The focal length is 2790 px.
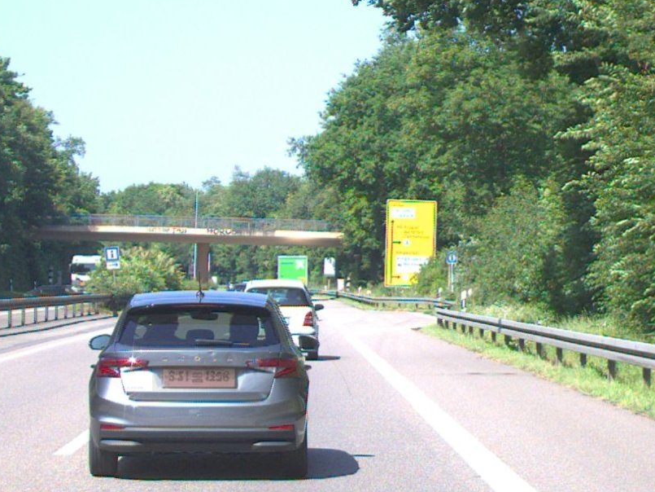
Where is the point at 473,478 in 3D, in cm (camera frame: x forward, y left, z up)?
(2130, -112, -177)

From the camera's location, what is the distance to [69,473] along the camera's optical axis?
2165 cm

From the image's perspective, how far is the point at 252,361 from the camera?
20.1 meters

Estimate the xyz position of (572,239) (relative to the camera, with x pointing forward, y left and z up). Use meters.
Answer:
(68.44, -6.01, 0.14)

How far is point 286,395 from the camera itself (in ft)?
66.1

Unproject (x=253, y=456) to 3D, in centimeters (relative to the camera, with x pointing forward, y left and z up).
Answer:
(2010, 53, -151)

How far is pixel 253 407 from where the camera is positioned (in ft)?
66.2

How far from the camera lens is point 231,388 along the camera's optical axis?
2002 centimetres

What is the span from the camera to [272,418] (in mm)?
20035

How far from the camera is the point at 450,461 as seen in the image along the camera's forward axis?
23.3 m

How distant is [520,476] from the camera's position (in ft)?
70.9

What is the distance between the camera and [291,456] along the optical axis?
2015 cm
